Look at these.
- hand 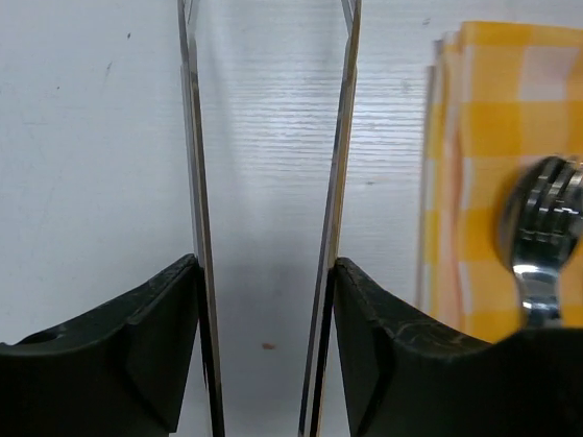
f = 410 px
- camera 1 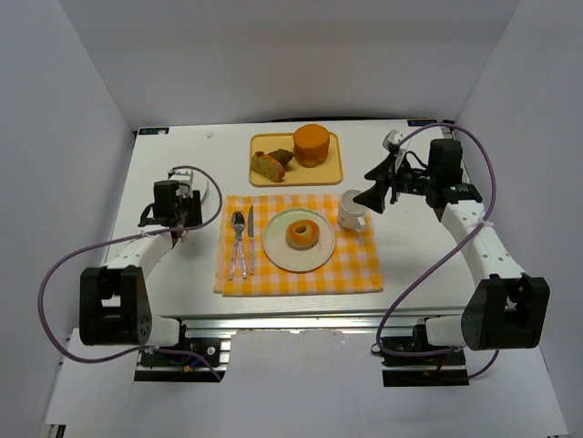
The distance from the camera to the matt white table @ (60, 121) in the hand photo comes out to 21.3 cm.
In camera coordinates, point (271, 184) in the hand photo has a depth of 21.3 cm.
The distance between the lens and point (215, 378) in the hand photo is 22.0 cm.
